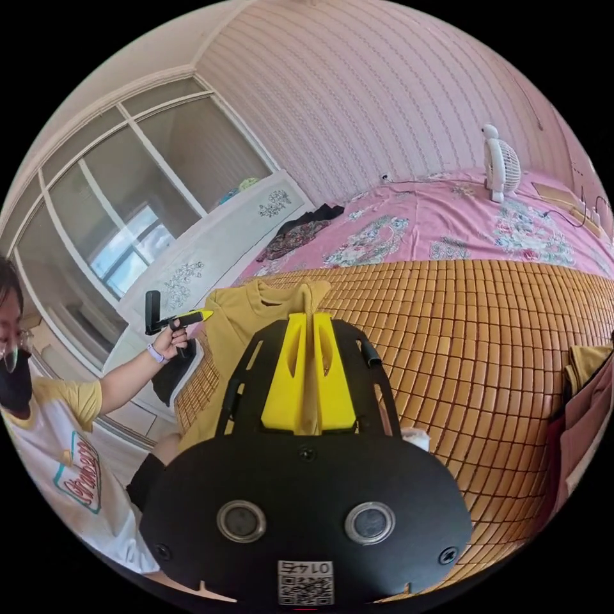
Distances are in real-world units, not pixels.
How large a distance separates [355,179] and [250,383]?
1.776 meters

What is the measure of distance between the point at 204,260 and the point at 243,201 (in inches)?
24.32

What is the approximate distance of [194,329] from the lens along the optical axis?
1119 mm

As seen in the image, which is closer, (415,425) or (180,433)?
(415,425)

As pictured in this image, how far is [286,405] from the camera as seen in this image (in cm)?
6.3

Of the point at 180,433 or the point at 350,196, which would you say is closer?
the point at 180,433

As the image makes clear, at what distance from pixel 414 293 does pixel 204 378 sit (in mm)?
775

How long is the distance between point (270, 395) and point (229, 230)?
59.47 inches

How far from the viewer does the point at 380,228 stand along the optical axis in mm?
687

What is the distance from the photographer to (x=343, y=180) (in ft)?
4.420

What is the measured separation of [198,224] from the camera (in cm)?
111.5

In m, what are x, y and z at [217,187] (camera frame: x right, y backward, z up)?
(-0.806, -1.256, 1.136)

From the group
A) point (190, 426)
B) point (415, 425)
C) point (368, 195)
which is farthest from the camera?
point (368, 195)

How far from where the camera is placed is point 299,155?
1.308 metres

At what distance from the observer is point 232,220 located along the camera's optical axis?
1.268m

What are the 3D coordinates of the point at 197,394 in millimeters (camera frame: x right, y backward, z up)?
(-429, -581, -312)

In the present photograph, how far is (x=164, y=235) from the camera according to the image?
1.077 m

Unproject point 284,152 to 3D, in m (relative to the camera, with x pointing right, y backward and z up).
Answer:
(-0.229, -1.337, 1.586)

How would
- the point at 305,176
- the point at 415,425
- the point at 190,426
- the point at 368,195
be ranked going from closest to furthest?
1. the point at 415,425
2. the point at 190,426
3. the point at 368,195
4. the point at 305,176

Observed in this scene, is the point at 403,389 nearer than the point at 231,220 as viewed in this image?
Yes

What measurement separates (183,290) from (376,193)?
1.539 metres

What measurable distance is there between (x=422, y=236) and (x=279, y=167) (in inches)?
69.06

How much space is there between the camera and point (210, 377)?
60.4 cm
